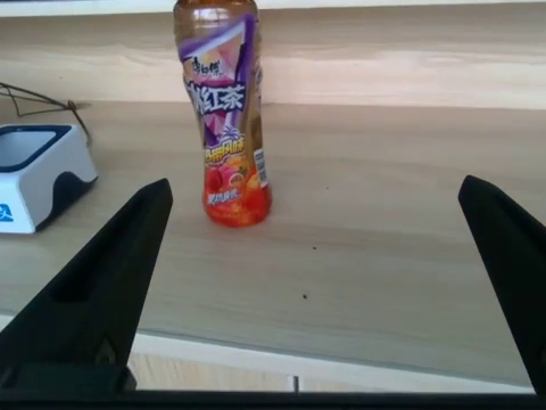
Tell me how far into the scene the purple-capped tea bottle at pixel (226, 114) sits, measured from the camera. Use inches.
About 11.3 inches

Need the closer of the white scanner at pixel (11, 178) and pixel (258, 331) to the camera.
Pixel (258, 331)

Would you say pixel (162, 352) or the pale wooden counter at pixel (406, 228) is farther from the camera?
The pale wooden counter at pixel (406, 228)

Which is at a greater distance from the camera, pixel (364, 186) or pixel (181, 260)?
Pixel (364, 186)

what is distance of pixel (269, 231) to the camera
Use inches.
About 12.7 inches

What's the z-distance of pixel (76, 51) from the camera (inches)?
About 27.2 inches

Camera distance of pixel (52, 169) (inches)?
About 14.2 inches

